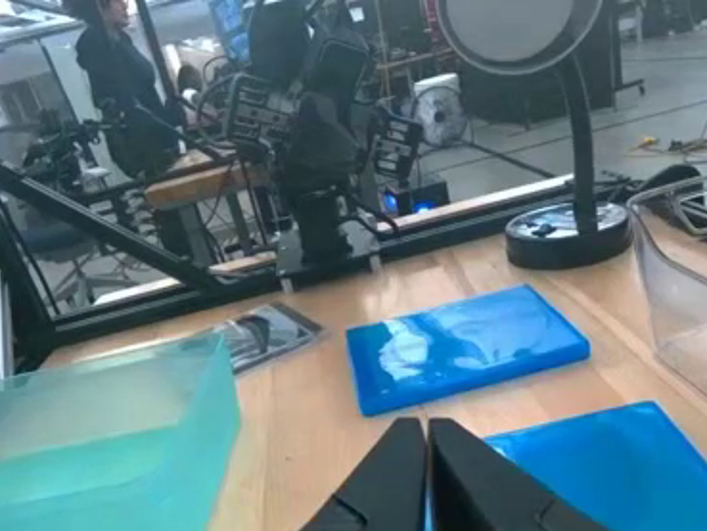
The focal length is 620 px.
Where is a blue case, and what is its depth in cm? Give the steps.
Location: (489, 338)
Edge pixels: (353, 374), (564, 320)
Apparent size = √((564 − 353)² + (374 − 320)²) = 218 px
Physical size ≈ 17.1 cm
Depth = focal length × physical size / apparent size = 620 × 17.1 / 218 = 48.6 cm
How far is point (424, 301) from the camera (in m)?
0.609
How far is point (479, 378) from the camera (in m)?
0.445
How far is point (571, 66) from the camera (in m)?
0.564
